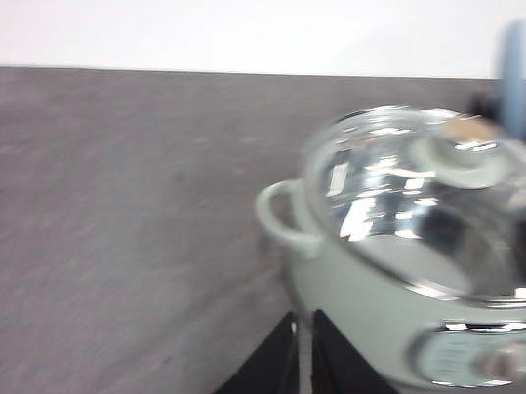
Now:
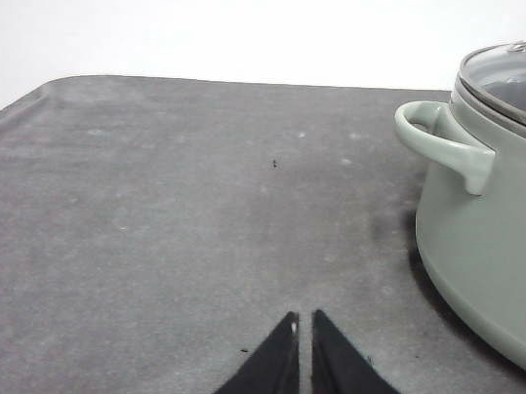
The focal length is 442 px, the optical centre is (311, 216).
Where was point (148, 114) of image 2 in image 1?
[51, 121]
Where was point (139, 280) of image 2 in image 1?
[80, 310]
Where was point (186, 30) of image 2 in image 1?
[76, 23]
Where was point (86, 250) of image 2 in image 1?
[30, 286]
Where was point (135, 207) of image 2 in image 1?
[61, 238]
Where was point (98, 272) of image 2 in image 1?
[45, 307]
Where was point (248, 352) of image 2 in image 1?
[171, 360]
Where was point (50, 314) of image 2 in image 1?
[17, 348]
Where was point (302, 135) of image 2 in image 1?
[200, 140]
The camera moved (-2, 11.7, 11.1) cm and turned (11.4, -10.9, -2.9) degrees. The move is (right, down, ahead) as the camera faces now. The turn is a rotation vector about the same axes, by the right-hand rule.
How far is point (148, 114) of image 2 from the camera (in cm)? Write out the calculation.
Same point in image 1: (51, 121)
Lens distortion: small
With the camera's turn undone = (51, 121) rotated by (-11.4, 10.9, 2.9) degrees = (161, 205)
Disparity in y = 205 - 114 = 91 px
Pixels from centre = 205 - 216 = -11 px
Depth = (focal length · move down - pixels from centre · move ahead) / disparity = (442 · 11.7 - (-11) · 11.1) / 91 = (5171.4 - (-122.1)) / 91 = 5293.5 / 91 = 58.2 cm
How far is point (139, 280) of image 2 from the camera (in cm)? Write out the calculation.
Same point in image 1: (80, 310)
Lens distortion: small
With the camera's turn undone = (80, 310) rotated by (-11.4, 10.9, 2.9) degrees = (162, 386)
Disparity in y = 386 - 280 = 106 px
Pixels from centre = 386 - 216 = 170 px
Depth = (focal length · move down - pixels from centre · move ahead) / disparity = (442 · 11.7 - 170 · 11.1) / 106 = (5171.4 - 1887) / 106 = 3284.4 / 106 = 31.0 cm
